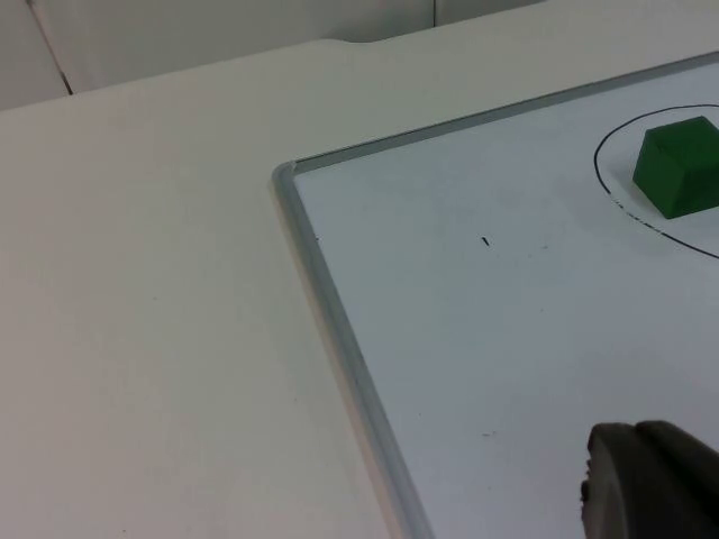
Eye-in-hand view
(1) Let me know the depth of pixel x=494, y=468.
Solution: 40.2 cm.
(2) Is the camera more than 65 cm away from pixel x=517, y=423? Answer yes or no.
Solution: No.
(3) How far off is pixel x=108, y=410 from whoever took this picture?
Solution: 44.6 cm.
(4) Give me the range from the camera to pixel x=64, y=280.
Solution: 52.6 cm.
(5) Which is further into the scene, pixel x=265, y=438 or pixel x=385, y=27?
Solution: Pixel x=385, y=27.
